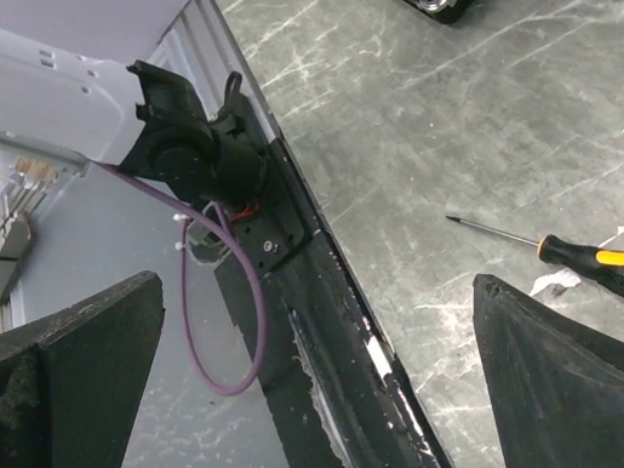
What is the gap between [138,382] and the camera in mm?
134

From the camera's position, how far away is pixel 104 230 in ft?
2.242

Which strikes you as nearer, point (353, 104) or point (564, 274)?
point (564, 274)

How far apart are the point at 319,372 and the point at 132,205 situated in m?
0.356

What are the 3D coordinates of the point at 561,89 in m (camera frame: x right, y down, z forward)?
(0.167, -0.097, 0.341)

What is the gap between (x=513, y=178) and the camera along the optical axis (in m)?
0.351

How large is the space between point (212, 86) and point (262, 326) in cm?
31.1

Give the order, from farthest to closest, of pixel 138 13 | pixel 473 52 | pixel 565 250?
pixel 138 13 → pixel 473 52 → pixel 565 250

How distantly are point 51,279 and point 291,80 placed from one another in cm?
46.9

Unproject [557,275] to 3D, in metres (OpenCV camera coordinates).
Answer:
(0.153, 0.026, 0.320)

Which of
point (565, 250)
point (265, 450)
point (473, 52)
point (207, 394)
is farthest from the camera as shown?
point (207, 394)

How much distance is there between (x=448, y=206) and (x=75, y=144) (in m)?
0.269

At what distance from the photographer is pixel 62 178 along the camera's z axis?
0.790 metres

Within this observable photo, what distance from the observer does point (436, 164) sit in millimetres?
392

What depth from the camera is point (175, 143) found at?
40.3cm

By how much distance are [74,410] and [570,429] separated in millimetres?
89

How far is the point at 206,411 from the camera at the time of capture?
494 mm

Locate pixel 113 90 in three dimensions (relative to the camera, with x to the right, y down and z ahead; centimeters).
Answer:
(-13.8, -10.0, 36.8)

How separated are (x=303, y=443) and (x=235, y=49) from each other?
0.418 metres

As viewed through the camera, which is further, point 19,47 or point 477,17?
point 477,17

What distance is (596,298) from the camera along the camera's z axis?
0.996 feet

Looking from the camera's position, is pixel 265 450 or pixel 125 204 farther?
pixel 125 204

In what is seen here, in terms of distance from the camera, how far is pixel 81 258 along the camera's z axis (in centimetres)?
70.9
